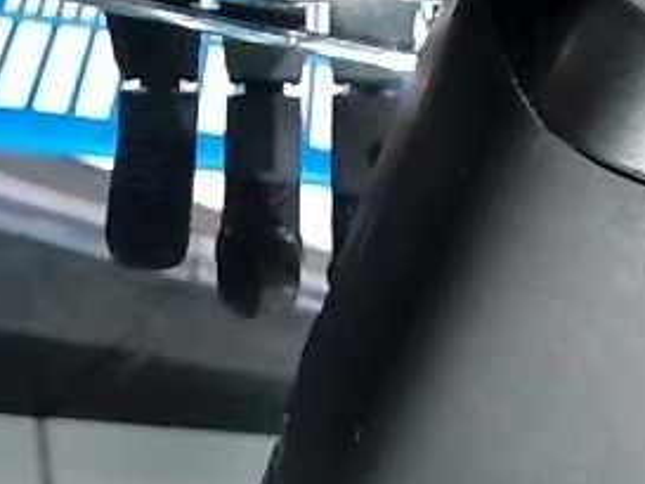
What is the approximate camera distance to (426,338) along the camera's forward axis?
3.48 inches

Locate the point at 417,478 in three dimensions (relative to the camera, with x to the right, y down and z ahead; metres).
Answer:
(0.012, 0.028, 0.095)

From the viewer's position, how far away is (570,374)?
8.6 cm

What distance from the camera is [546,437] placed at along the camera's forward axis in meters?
0.089

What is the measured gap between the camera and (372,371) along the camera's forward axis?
9.4 cm

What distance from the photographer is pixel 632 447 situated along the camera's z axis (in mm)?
89

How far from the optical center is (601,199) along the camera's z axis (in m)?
0.076

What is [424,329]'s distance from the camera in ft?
0.290

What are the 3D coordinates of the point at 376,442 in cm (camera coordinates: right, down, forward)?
(0.7, 2.4, 9.6)

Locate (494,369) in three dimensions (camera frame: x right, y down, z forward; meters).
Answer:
(0.020, 0.014, 0.087)

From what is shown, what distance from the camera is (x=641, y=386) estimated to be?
0.086m

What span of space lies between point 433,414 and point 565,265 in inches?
0.95

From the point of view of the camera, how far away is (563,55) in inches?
2.81
